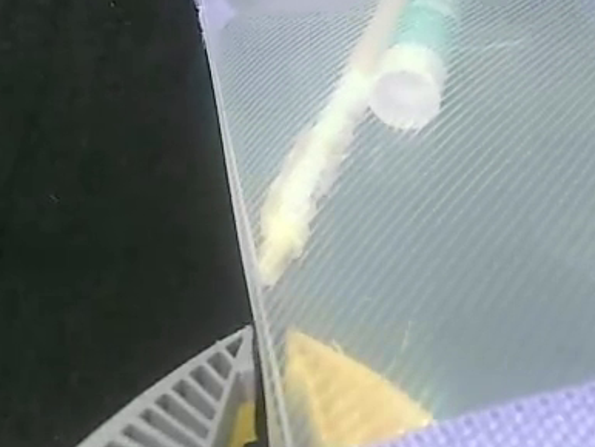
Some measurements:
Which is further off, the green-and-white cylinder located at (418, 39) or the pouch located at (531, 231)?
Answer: the green-and-white cylinder
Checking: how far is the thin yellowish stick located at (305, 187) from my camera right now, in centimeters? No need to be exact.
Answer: 22 centimeters
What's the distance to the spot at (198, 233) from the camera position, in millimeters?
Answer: 249 millimeters
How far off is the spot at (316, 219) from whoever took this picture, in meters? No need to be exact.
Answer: 0.21 meters
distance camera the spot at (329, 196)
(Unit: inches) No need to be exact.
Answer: 9 inches
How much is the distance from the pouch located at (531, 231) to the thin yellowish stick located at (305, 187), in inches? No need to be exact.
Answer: 3 inches
